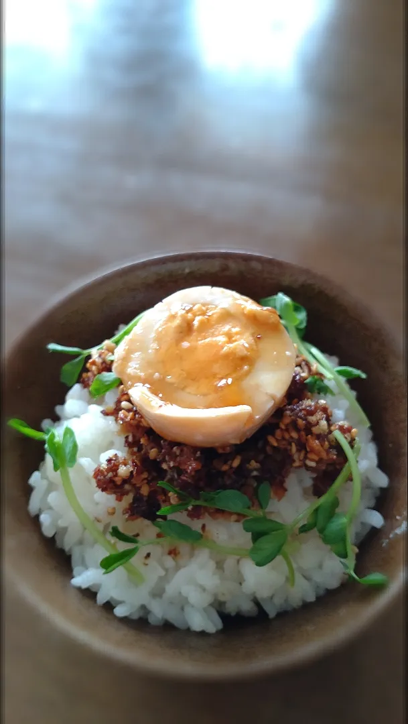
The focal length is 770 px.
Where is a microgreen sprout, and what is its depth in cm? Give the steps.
Position in the image: (63, 464)
Edge pixels: (21, 419), (135, 582)
Span in pixels = √((135 − 21)² + (582 − 419)²) = 199 px
Real span ≈ 5.1 cm
Distance from the camera = focal length × real span / span in pixels = 770 × 5.1 / 199 = 19.7 cm
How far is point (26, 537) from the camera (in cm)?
19.9
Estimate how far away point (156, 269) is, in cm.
22.9
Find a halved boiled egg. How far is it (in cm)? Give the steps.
Position in the image: (207, 367)
Edge pixels: (116, 373), (295, 356)
Span in pixels = √((295 − 116)² + (373 − 356)²) = 180 px
Real span ≈ 4.5 cm
Distance from the camera = focal length × real span / span in pixels = 770 × 4.5 / 180 = 19.2 cm
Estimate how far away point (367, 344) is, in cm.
22.1
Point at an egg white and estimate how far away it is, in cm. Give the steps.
Position in the image: (204, 407)
Edge pixels: (116, 360), (282, 396)
Span in pixels = √((282 − 116)² + (396 − 360)²) = 170 px
Real span ≈ 4.2 cm
Distance from the camera = focal length × real span / span in pixels = 770 × 4.2 / 170 = 19.0 cm
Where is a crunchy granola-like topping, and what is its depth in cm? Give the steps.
Position in the image: (224, 463)
Edge pixels: (94, 476), (354, 431)
Span in pixels = √((354 − 94)² + (476 − 431)²) = 264 px
Real span ≈ 6.7 cm
Distance from the camera = focal length × real span / span in pixels = 770 × 6.7 / 264 = 19.5 cm
